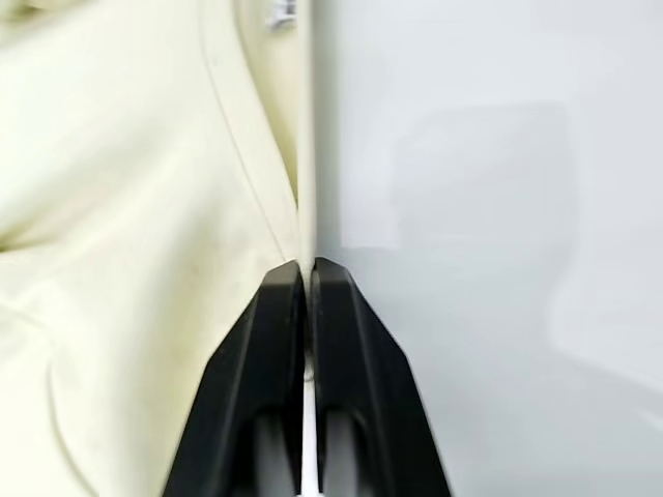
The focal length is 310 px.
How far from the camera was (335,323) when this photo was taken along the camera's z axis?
0.216 ft

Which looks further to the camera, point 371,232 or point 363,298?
point 371,232

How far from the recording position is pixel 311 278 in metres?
0.079

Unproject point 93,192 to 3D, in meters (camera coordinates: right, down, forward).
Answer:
(-0.089, -0.026, 0.119)

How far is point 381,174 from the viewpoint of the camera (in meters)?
0.098

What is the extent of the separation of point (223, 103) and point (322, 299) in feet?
0.247

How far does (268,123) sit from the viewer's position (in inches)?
3.88

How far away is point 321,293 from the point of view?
0.073 m

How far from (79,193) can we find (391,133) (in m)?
0.118

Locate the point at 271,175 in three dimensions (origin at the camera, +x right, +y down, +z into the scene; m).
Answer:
(-0.018, -0.027, 0.098)

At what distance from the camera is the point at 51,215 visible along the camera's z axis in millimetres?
126

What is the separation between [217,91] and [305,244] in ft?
0.196

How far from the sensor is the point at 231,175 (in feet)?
0.328

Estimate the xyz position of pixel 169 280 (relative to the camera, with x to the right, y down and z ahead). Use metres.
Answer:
(-0.053, 0.006, 0.104)

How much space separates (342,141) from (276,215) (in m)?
0.031

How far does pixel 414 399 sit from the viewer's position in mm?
57

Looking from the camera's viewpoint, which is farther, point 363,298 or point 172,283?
point 172,283

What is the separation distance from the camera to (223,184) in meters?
0.100

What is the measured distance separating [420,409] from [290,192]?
69 mm

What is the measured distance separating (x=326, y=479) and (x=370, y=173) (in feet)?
0.264

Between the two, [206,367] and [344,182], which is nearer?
[206,367]
